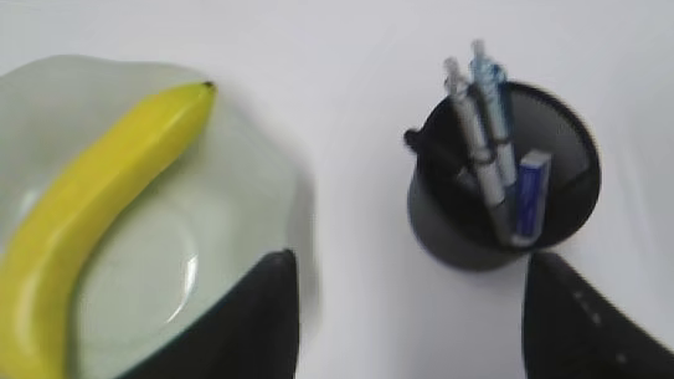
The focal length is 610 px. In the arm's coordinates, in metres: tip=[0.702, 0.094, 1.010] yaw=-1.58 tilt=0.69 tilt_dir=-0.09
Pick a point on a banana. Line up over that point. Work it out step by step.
Banana: pixel (51, 246)
Going straight down, the gripper lands at: (374, 326)
Error right in the image: about -0.164 m
Error up in the image: about 0.035 m
Image right, in the arm's axes = (cos(yaw), sin(yaw)) = (cos(-1.58), sin(-1.58)) = (-0.009, -1.000)
Image up, in the arm's axes = (-sin(yaw), cos(yaw)) = (1.000, -0.009)
Move = error right * image right + error up * image up = -0.164 * (-0.009, -1.000) + 0.035 * (1.000, -0.009) = (0.036, 0.164) m
Target = tip + move = (0.702, 0.094) + (0.036, 0.164) = (0.738, 0.258) m
Length of the move = sqrt(0.036^2 + 0.164^2) = 0.168 m
Lined up before the move (within 0.02 m)? 0.168 >= 0.02, so no
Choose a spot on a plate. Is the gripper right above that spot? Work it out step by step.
Plate: pixel (214, 213)
Going straight down, the gripper lands at: (374, 326)
Error right in the image: about -0.095 m
Error up in the image: about 0.060 m
Image right, in the arm's axes = (cos(yaw), sin(yaw)) = (cos(-1.58), sin(-1.58)) = (-0.009, -1.000)
Image up, in the arm's axes = (-sin(yaw), cos(yaw)) = (1.000, -0.009)
Move = error right * image right + error up * image up = -0.095 * (-0.009, -1.000) + 0.060 * (1.000, -0.009) = (0.061, 0.094) m
Target = tip + move = (0.702, 0.094) + (0.061, 0.094) = (0.763, 0.188) m
Length of the move = sqrt(0.061^2 + 0.094^2) = 0.112 m
Lined up (within 0.02 m)? 0.112 >= 0.02, so no
